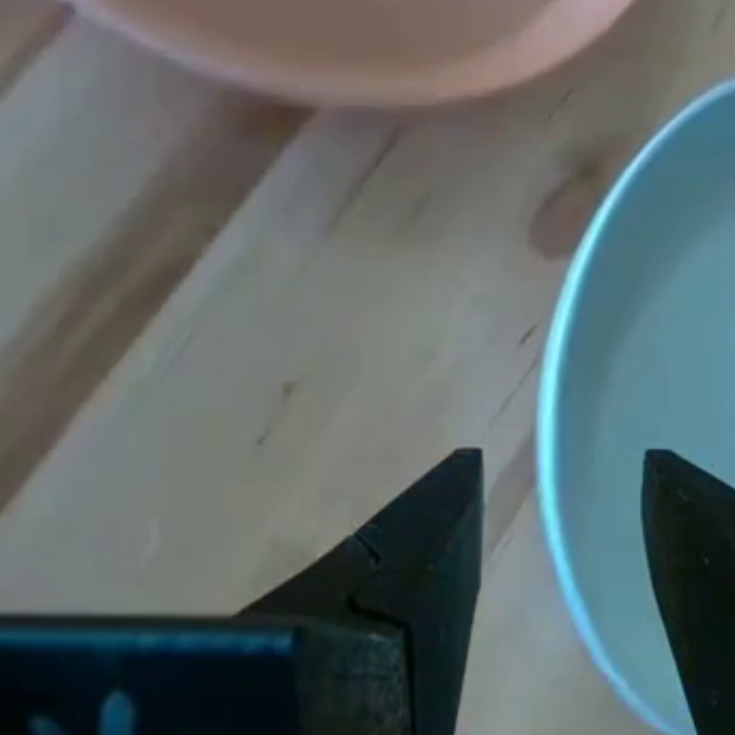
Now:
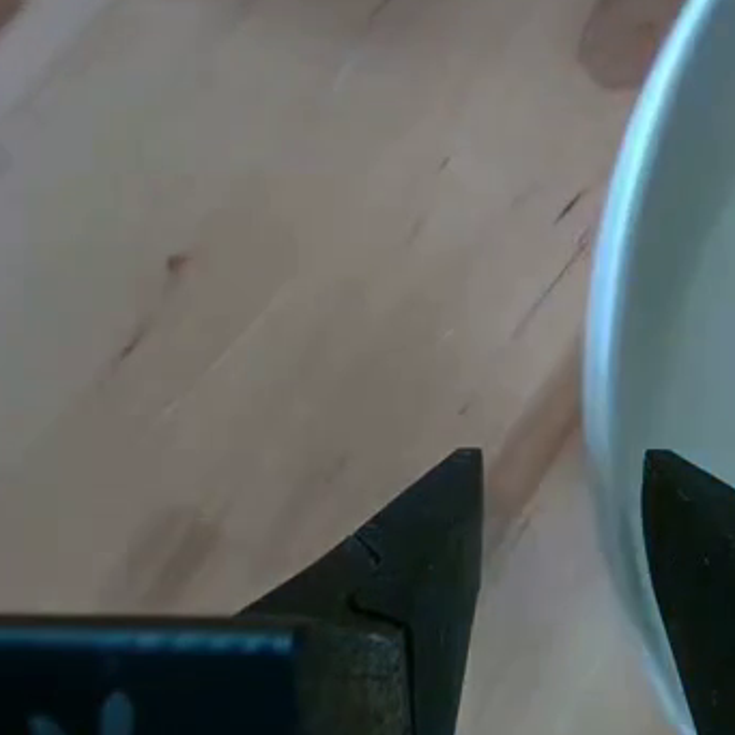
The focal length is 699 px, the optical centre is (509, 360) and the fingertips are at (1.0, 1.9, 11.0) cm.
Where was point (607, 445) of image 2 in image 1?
[552, 504]
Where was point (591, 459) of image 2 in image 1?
[541, 516]
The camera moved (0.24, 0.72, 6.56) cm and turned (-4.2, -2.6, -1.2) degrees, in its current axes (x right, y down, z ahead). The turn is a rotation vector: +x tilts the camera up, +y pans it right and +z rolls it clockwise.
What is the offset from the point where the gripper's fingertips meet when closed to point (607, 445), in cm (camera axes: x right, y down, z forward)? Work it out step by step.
Match in image 1: (552, 504)
Lens distortion: small
Without the rotation = (552, 504) rotated by (4.2, 2.6, 1.2) degrees = (581, 453)
Disparity in x = 581 - 607 = -26 px
Pixels from centre = 581 - 509 = 72 px
Depth = (focal length * move right - pixels from centre * move ahead) / disparity = (699 * 0.24 - 72 * 6.56) / (-26) = (167.76 - 472.32) / (-26) = -304.56 / (-26) = 11.7 cm
Right of the camera = (x - centre x) * depth / focal length = (607 - 509) * 11.7 / 699 = 1.6 cm
Down from the camera = (y - centre y) * depth / focal length = (445 - 360) * 11.7 / 699 = 1.4 cm
From the fingertips = (right, down, depth) - fingertips = (1.6, 1.4, 11.7) - (1.0, 1.9, 11.0) = (0.6, -0.5, 0.7) cm
Between the fingers? maybe
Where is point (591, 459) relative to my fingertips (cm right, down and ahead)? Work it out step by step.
Match in image 1: (541, 516)
Lens distortion: small
Without the rotation = (541, 516) rotated by (4.2, 2.6, 1.2) degrees = (570, 464)
Disparity in x = 570 - 591 = -21 px
Pixels from centre = 570 - 509 = 61 px
Depth = (focal length * move right - pixels from centre * move ahead) / disparity = (699 * 0.24 - 61 * 6.56) / (-21) = (167.76 - 400.16) / (-21) = -232.4 / (-21) = 11.1 cm
Right of the camera = (x - centre x) * depth / focal length = (591 - 509) * 11.1 / 699 = 1.3 cm
Down from the camera = (y - centre y) * depth / focal length = (459 - 360) * 11.1 / 699 = 1.6 cm
From the fingertips = (right, down, depth) - fingertips = (1.3, 1.6, 11.1) - (1.0, 1.9, 11.0) = (0.3, -0.3, 0.1) cm
Between the fingers? yes
